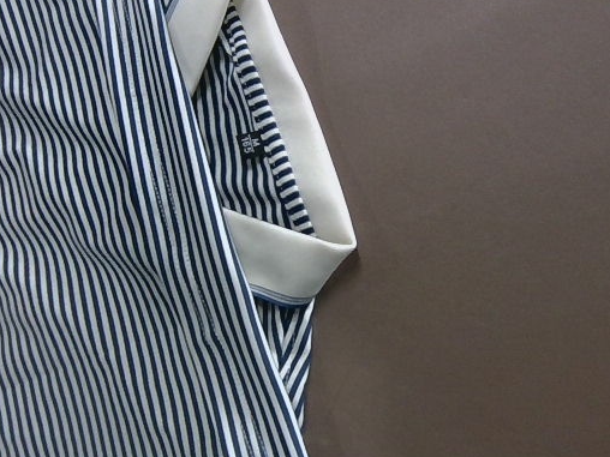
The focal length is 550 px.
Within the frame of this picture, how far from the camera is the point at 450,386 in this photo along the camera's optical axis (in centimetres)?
27.1

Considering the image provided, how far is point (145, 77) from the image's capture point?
1.016 feet

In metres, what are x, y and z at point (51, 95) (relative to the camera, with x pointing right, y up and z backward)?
(-0.148, 0.078, -0.329)

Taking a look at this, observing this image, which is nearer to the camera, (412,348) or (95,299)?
(412,348)

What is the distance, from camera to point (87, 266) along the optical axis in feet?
1.043

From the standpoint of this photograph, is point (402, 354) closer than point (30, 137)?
Yes

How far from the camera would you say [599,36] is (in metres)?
0.260

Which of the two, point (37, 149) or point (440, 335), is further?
point (37, 149)

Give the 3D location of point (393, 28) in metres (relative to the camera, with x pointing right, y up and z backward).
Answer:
(0.047, 0.107, -0.290)

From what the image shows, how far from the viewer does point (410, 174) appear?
0.283 meters

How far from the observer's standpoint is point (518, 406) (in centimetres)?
26.2

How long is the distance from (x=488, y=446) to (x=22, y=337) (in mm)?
261

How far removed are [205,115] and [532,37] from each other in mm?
176

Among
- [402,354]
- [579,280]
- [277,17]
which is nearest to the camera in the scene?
[579,280]

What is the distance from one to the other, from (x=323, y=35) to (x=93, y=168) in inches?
5.84

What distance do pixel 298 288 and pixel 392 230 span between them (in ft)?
0.185

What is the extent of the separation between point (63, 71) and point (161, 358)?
178 mm

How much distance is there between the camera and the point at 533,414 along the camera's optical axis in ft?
0.854

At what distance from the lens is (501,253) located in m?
0.268

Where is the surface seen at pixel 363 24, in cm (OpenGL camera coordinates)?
(3.1, 11.0, -29.5)

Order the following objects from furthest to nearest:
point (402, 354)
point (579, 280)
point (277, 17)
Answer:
1. point (277, 17)
2. point (402, 354)
3. point (579, 280)

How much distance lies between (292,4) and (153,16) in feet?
0.256

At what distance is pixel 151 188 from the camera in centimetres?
30.2
